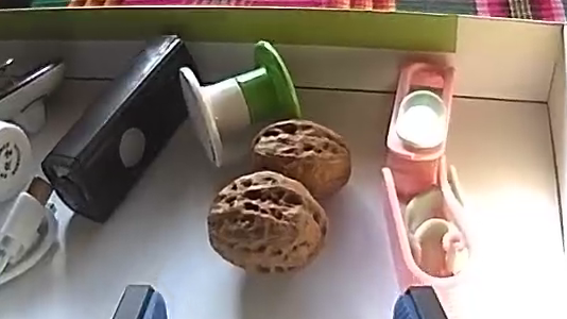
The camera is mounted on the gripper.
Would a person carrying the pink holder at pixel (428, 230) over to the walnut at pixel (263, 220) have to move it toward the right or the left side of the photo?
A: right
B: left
B: left
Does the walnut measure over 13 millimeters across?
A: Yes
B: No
A: Yes
